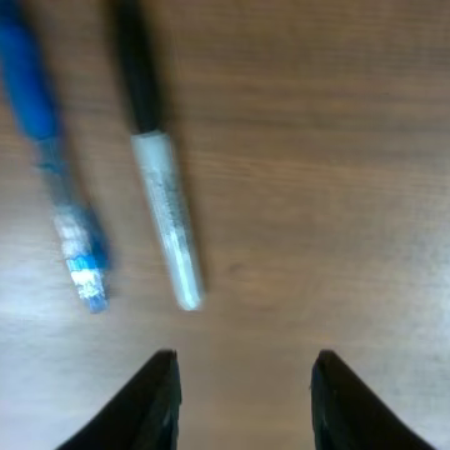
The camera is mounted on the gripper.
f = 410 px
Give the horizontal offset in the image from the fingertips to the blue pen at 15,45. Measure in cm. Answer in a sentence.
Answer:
With respect to the gripper tips, the lateral displacement of the blue pen at 15,45 is 8.4 cm left.
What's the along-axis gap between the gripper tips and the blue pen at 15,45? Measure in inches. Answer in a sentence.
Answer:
The along-axis distance from the fingertips to the blue pen at 15,45 works out to 3.5 in.
